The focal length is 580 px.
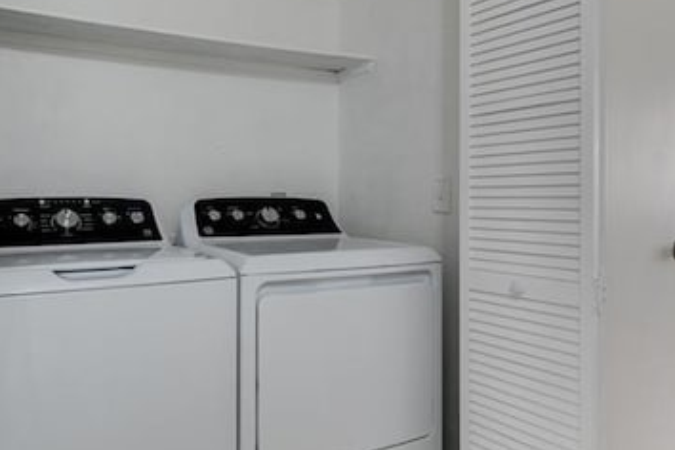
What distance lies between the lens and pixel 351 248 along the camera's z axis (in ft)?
6.29

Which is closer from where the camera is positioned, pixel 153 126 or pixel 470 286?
pixel 470 286

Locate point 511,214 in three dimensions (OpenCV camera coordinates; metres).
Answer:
(0.49, -0.03, 1.70)

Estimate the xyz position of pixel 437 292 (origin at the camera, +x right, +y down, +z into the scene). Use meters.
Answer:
(0.33, 0.22, 1.99)

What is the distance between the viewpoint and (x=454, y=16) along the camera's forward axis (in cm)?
216

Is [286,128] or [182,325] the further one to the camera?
[286,128]

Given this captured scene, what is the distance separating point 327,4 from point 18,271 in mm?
1967

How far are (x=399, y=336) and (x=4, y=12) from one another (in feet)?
5.42

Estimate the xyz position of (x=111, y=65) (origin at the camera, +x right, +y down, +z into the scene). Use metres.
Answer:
(-0.90, -0.63, 2.20)

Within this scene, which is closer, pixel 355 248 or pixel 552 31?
pixel 552 31

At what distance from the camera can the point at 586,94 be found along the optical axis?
4.89 ft

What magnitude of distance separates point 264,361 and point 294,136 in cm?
130

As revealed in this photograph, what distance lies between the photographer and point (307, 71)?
8.80 ft

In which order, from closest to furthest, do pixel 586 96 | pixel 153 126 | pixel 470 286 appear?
pixel 586 96 → pixel 470 286 → pixel 153 126

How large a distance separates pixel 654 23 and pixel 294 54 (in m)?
1.32

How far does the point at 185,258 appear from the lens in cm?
166

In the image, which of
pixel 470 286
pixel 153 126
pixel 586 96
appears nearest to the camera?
pixel 586 96

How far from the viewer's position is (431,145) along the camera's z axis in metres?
2.27

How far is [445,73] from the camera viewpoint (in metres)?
2.20

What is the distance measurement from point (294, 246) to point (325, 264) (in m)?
0.36

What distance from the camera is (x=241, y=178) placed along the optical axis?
99.7 inches

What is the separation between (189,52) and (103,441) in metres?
1.54

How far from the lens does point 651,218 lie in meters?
2.15
